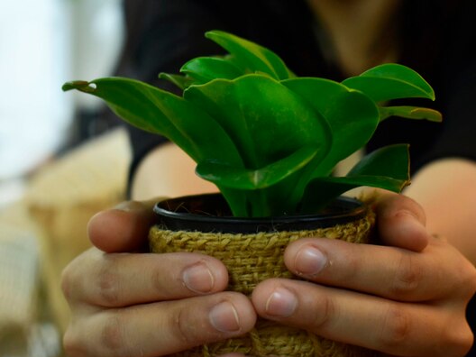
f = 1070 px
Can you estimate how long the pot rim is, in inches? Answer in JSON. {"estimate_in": 3.3}
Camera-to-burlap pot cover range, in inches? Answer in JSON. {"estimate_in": 16.8}
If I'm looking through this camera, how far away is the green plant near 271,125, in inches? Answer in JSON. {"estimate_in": 16.4}
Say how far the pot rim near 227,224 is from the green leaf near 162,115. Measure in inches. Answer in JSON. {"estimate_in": 2.2}
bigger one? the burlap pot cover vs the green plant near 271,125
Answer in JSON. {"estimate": "green plant"}
